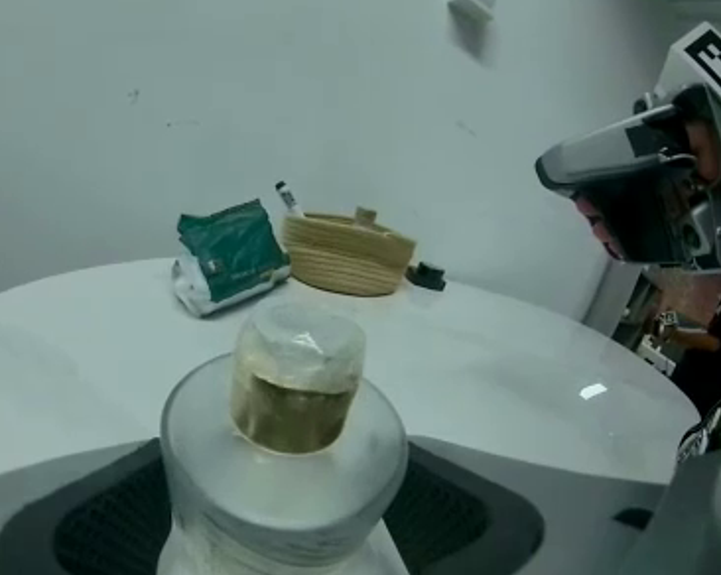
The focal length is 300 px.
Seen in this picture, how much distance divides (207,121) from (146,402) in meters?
0.394

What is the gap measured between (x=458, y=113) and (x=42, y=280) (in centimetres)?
70.8

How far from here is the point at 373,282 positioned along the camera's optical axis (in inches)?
16.58

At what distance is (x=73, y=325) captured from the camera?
0.509 feet

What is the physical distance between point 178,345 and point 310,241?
0.728 feet

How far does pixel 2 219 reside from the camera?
233 mm

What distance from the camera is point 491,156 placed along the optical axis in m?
0.635

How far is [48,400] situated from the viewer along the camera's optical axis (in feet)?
0.318

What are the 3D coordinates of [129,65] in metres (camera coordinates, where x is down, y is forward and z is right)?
(-0.314, 0.269, -0.291)

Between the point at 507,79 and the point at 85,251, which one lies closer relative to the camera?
the point at 85,251

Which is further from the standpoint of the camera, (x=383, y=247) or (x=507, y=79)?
(x=507, y=79)

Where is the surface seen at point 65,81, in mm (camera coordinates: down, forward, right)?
(-296, 228, -374)

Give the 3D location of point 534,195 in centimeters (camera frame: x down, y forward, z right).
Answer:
(-23.3, 75.3, 46.0)

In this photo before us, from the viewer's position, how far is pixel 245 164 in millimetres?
406

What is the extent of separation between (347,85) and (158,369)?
48.5 centimetres

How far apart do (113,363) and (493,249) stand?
785 millimetres

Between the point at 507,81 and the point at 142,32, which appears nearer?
the point at 142,32

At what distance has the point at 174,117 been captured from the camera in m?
0.329

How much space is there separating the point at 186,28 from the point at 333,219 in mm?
371

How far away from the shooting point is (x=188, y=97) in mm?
329

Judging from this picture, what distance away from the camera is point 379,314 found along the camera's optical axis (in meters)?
0.372
